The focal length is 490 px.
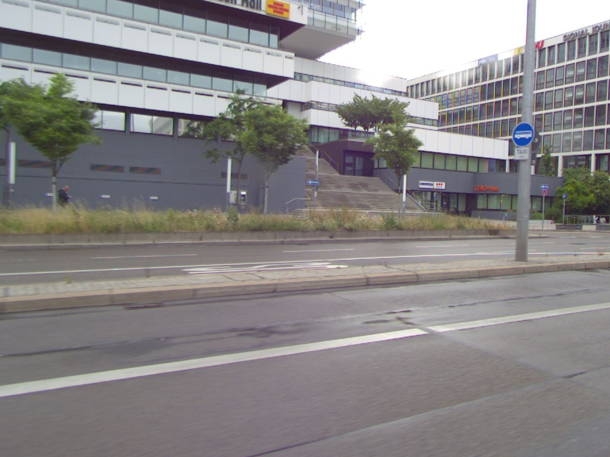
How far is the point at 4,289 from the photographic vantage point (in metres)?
6.90

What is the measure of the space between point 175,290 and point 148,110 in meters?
36.4

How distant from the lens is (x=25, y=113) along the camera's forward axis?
729 inches

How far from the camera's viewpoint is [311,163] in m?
56.8

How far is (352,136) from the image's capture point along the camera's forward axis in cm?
5616

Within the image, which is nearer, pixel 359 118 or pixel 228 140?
pixel 228 140

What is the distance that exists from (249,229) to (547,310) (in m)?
15.1

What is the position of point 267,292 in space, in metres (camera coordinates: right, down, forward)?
(-0.62, 1.03, 8.34)

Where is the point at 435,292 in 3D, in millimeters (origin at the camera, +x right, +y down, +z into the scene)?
(2209, 1042, 8212)

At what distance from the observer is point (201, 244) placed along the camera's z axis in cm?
1726

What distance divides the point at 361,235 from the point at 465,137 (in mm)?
38441

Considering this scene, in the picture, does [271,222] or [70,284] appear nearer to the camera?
[70,284]

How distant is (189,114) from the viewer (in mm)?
41650

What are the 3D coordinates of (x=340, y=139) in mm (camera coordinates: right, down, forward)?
(4166, -9975, 56726)

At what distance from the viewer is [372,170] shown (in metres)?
58.4

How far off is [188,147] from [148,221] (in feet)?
73.6

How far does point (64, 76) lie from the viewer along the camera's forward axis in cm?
1949

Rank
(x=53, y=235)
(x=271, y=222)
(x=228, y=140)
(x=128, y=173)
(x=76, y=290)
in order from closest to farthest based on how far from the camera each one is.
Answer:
(x=76, y=290) → (x=53, y=235) → (x=271, y=222) → (x=128, y=173) → (x=228, y=140)

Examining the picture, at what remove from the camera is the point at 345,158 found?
5708 centimetres

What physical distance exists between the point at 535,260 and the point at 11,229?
16267 millimetres

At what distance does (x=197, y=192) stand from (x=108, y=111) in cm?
878

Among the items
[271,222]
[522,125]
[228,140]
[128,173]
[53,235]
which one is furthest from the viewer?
[228,140]

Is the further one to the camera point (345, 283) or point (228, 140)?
point (228, 140)
